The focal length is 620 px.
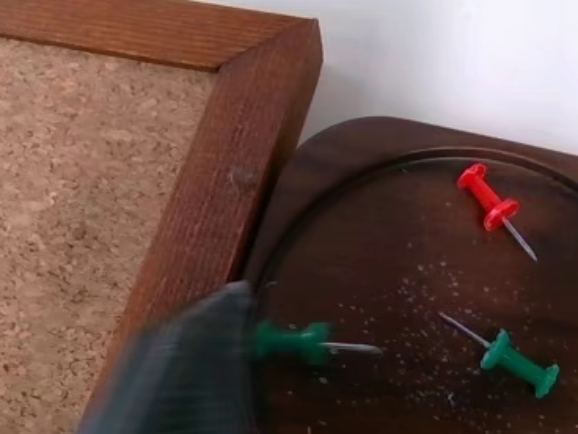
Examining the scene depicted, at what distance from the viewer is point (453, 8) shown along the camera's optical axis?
211 mm

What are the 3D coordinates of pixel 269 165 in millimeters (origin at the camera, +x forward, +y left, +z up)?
(168, 5, 14)

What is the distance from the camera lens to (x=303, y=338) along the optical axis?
153mm

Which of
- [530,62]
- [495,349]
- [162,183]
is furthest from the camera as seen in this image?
[530,62]

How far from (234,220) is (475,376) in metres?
0.07

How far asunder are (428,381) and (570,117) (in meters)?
0.10

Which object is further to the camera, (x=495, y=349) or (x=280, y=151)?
(x=280, y=151)

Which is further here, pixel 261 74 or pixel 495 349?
pixel 261 74

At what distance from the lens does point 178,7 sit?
0.20 m

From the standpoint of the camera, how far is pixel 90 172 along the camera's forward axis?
7.06 inches

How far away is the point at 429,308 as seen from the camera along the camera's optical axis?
157mm

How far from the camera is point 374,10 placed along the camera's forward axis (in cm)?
21.3

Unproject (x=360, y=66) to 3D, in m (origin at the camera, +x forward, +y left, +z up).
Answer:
(0.204, -0.024, 0.049)

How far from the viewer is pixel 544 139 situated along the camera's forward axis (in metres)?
0.19

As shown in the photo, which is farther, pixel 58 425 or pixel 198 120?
pixel 198 120

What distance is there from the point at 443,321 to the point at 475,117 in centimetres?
7.3

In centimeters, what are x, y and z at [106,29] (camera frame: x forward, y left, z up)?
(19.7, 5.5, 5.7)

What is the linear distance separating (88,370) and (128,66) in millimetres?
92

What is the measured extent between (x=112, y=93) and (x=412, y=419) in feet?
0.41

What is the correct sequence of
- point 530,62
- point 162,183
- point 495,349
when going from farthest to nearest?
point 530,62 → point 162,183 → point 495,349

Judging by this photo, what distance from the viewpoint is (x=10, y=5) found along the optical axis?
0.20m

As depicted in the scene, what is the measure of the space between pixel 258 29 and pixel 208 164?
0.05 m

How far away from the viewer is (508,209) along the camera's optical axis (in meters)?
0.16
